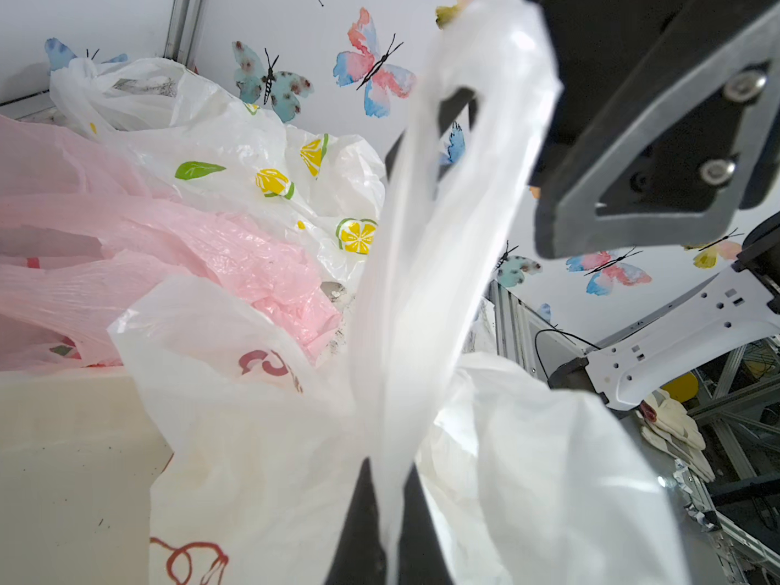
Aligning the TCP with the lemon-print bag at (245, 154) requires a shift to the left.
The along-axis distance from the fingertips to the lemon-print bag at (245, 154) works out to 37.3 centimeters.
